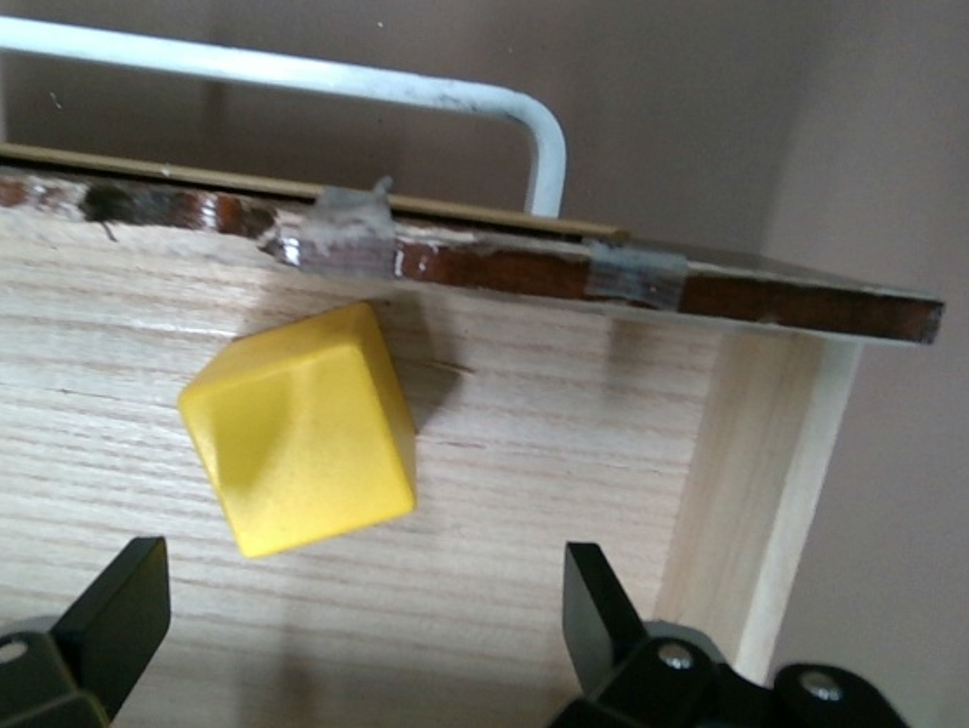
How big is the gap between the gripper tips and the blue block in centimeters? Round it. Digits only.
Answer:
not visible
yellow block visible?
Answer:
yes
